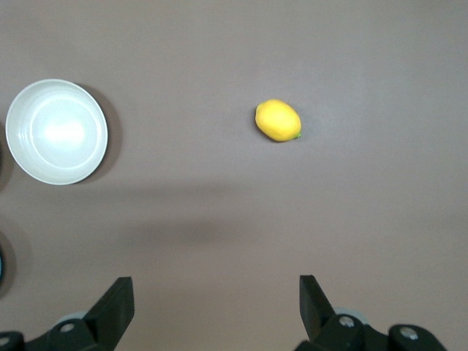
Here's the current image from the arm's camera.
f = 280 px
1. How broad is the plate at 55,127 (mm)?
194
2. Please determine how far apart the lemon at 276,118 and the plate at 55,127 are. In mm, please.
427
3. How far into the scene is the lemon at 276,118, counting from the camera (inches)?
19.3
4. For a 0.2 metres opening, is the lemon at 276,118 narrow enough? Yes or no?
Yes
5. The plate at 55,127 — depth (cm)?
54.9
